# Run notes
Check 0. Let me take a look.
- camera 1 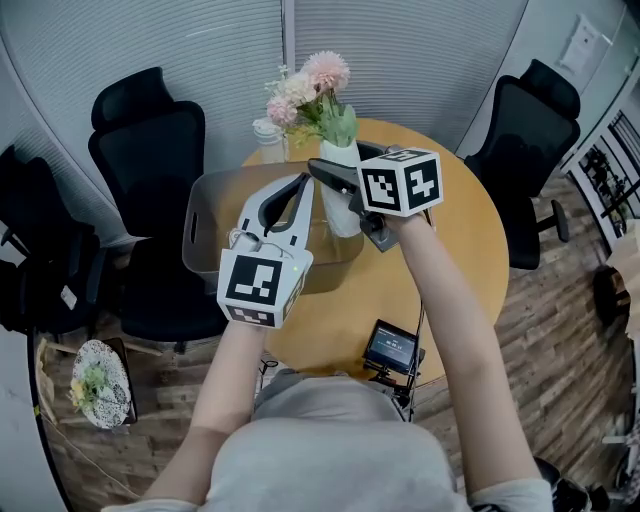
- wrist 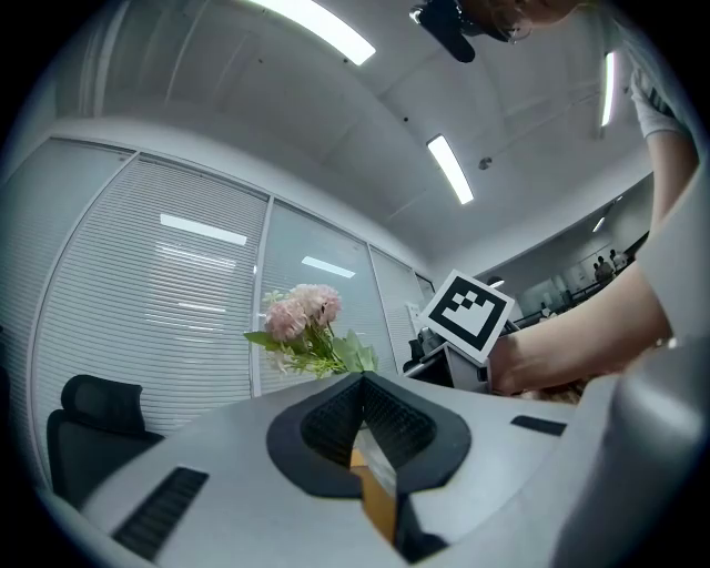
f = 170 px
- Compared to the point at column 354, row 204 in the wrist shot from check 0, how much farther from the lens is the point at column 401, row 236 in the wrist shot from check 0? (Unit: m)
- 0.78 metres.
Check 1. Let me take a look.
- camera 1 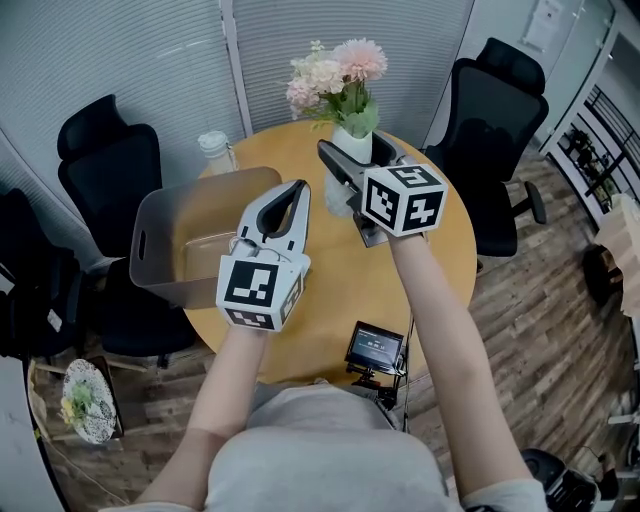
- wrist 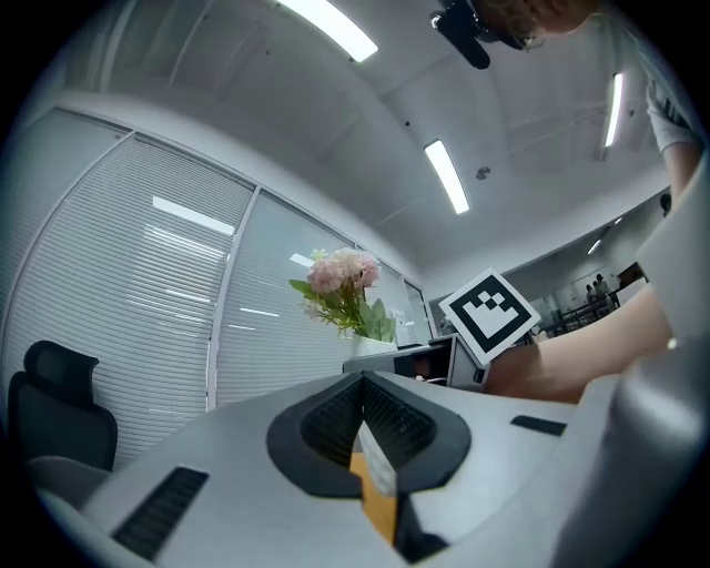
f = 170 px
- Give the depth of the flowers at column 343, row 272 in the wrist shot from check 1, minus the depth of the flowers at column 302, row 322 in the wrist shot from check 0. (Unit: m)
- 0.04 metres.
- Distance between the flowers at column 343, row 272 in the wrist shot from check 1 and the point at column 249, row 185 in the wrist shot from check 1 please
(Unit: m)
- 1.33 metres.
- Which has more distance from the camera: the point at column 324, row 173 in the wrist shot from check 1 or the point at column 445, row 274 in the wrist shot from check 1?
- The point at column 445, row 274 in the wrist shot from check 1.
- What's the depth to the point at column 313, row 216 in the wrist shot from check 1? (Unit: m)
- 1.38 metres.
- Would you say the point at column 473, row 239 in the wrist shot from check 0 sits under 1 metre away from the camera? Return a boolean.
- False
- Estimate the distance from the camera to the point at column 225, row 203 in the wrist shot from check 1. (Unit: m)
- 0.82 metres.
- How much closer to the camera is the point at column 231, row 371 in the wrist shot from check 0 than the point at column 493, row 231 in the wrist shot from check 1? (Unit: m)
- 2.12 metres.
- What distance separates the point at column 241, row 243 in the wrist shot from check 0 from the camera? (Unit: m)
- 0.84 metres.
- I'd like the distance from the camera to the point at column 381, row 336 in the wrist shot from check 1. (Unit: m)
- 0.20 metres.
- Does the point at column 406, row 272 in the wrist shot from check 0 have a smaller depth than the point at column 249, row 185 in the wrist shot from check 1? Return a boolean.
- False
